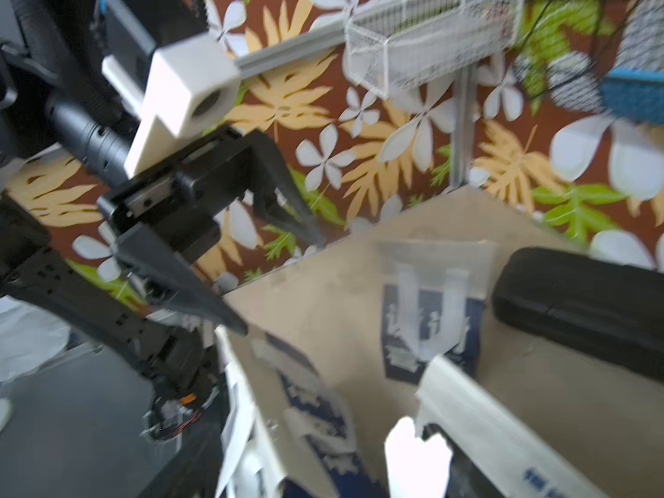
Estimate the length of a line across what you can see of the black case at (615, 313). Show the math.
True size ≈ 13.9 cm
Endpoints: (600, 358), (633, 266)
Size in pixels = √((633 - 600)² + (358 - 266)²) = 98 px
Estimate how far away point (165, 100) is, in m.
0.127
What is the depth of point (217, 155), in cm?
19.7
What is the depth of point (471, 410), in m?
0.186
